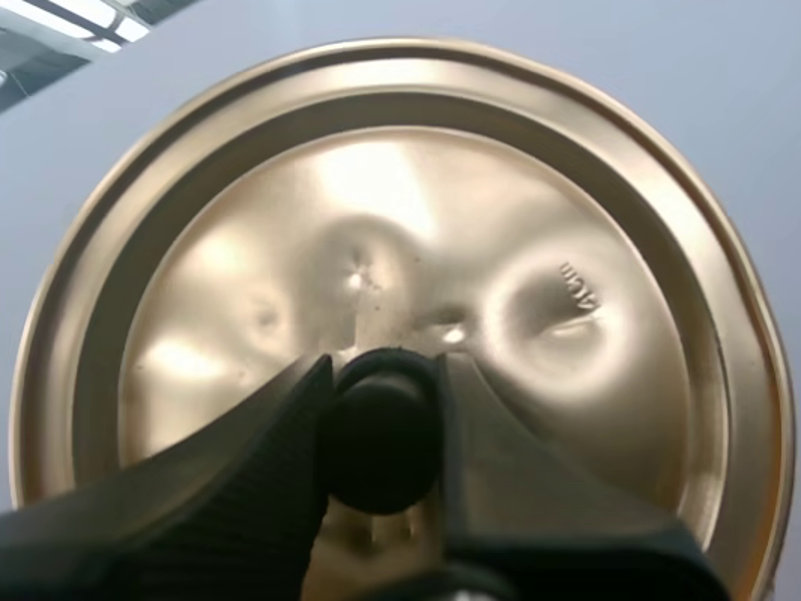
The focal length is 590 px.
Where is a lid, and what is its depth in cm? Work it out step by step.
Pixel: (427, 196)
Edges: (62, 249), (778, 344)
Apparent size = √((778 - 62)² + (344 - 249)²) = 722 px
True size ≈ 18.0 cm
Depth = focal length × true size / apparent size = 590 × 18.0 / 722 = 14.7 cm
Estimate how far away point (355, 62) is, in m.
0.147
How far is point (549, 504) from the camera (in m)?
0.065
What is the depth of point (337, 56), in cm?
14.8
